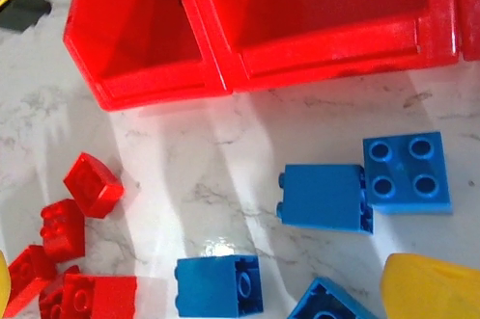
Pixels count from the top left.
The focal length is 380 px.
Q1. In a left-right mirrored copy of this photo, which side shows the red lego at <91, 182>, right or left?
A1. right

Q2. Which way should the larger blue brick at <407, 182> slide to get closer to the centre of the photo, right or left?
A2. left

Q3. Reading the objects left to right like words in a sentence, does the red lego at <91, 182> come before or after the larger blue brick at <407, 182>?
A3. before

